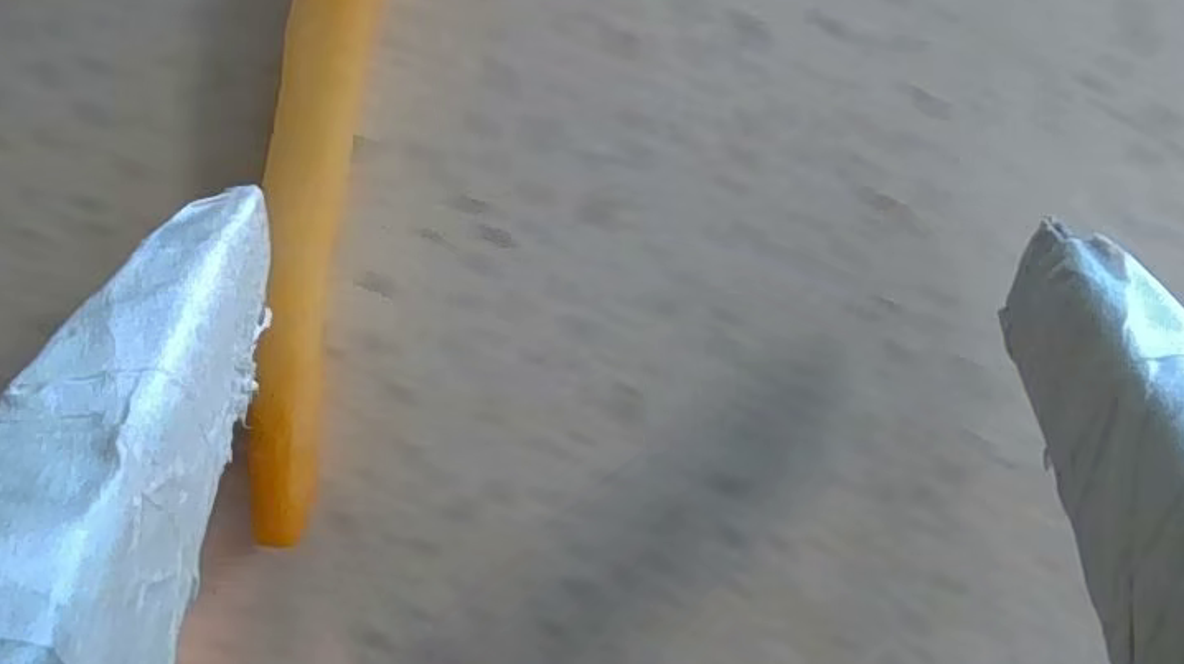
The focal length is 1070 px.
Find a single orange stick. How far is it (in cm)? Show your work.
Position in the image: (322, 126)
Endpoints: (269, 145), (351, 159)
Span in pixels = √((351 − 269)² + (159 − 145)²) = 83 px
Physical span ≈ 1.0 cm
Distance from the camera = focal length × physical span ÷ span in pixels = 1070 × 1.0 ÷ 83 = 12.9 cm
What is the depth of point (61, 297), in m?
0.14
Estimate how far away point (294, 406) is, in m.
0.14
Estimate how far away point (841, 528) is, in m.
0.15
